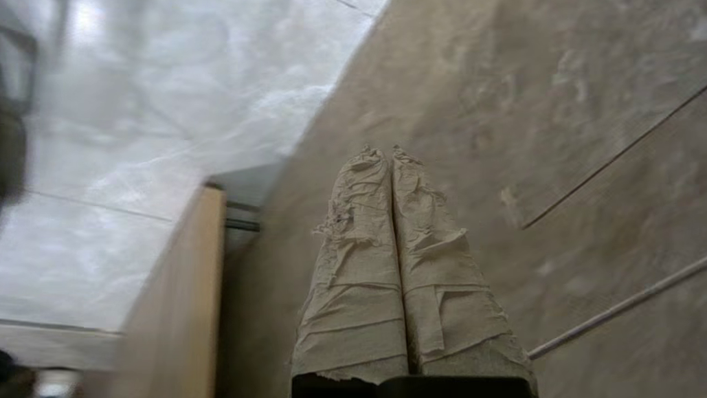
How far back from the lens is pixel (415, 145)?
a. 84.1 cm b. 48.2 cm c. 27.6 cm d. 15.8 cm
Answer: b.
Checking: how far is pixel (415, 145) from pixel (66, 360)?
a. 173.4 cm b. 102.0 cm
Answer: b.
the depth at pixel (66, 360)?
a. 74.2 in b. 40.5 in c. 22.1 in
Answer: b.
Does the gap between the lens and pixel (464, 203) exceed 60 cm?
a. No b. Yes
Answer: a.
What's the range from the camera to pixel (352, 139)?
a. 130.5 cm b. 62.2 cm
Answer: b.
